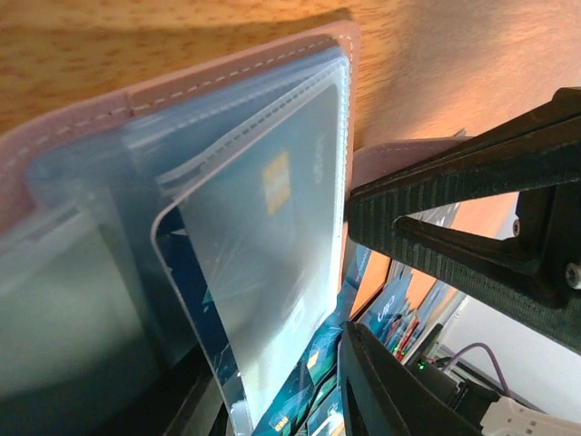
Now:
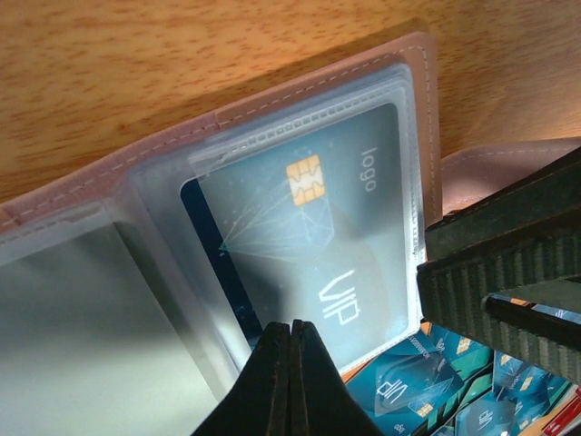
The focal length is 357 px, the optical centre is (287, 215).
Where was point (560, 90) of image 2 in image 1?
[385, 122]
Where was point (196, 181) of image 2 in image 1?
moved
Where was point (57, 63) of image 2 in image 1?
out of view
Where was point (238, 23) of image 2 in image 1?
out of view
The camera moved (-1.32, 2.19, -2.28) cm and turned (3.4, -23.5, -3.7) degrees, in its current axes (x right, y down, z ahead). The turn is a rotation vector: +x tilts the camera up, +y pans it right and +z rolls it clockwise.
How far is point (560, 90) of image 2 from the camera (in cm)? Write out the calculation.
Same point in image 1: (385, 122)
Lens distortion: small
Corrected for the turn = (385, 122) rotated by (-3.4, 23.5, 3.7) degrees = (578, 139)
Disparity in y = 139 - 90 = 49 px
Pixels from centre = 139 - 215 = -76 px
Depth = (focal length * move down - pixels from centre * move ahead) / disparity = (357 * 2.19 - (-76) * (-2.28)) / 49 = (781.83 - 173.28) / 49 = 608.55 / 49 = 12.4 cm
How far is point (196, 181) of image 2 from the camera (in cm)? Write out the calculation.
Same point in image 1: it moved, so can't triangulate
Depth ≈ 7.3 cm
